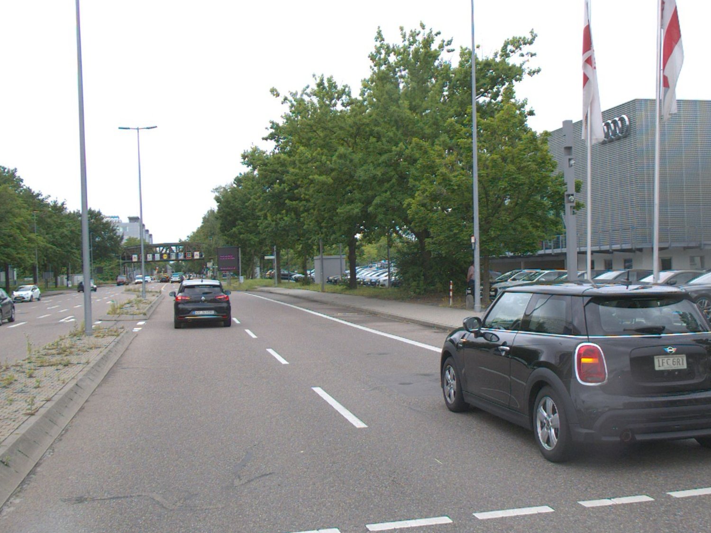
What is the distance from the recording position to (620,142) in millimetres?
51483

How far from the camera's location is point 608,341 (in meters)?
5.51

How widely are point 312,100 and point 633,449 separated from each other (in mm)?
30938

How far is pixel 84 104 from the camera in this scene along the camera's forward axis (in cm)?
1925

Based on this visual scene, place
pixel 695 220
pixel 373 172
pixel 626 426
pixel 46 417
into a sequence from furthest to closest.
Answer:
1. pixel 695 220
2. pixel 373 172
3. pixel 46 417
4. pixel 626 426

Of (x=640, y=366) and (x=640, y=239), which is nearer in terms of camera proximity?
(x=640, y=366)

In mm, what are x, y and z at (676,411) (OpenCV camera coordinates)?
(2291, 988, 5377)

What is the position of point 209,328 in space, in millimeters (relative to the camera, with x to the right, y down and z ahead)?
(-4575, 1851, 24211)

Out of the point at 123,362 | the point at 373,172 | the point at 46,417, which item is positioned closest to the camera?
the point at 46,417

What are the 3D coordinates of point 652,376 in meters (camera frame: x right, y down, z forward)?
(2.12, 0.75, 5.39)

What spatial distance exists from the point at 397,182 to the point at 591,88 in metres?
15.0

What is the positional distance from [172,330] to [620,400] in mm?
19595

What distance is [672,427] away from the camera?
5.28 meters

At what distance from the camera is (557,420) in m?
6.03

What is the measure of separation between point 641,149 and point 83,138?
3999cm

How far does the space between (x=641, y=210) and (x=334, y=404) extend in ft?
147

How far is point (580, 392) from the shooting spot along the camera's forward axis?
6036mm

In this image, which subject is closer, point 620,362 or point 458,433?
point 620,362

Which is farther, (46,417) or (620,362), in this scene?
(46,417)

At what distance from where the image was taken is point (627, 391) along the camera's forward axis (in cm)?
539

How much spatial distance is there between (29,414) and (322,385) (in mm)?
4238

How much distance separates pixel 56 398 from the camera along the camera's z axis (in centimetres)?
930

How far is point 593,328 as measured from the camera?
239 inches
